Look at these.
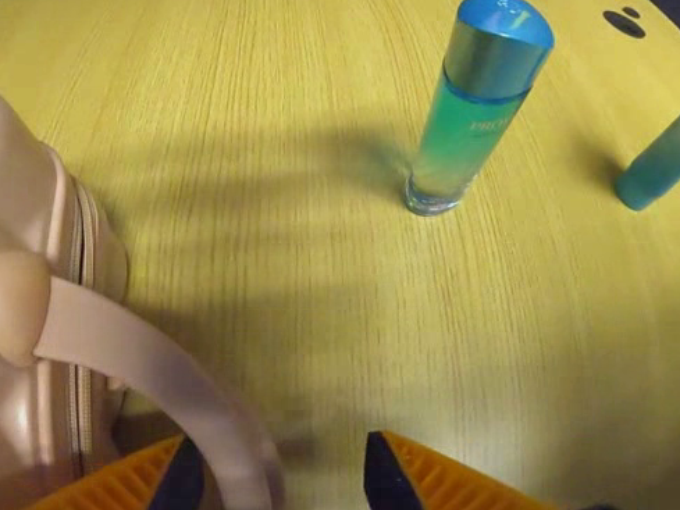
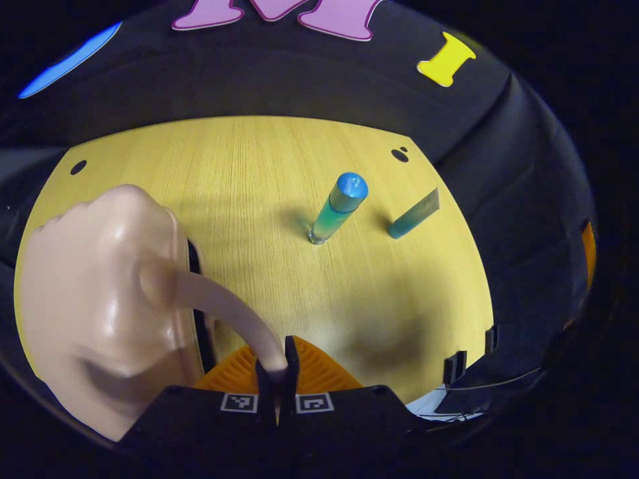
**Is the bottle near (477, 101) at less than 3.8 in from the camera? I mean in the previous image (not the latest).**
No.

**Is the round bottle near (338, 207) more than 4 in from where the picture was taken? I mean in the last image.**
Yes.

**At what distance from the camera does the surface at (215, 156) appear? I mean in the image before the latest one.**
Close to 9.9 in.

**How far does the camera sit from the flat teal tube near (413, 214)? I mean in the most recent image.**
12.9 in or so.

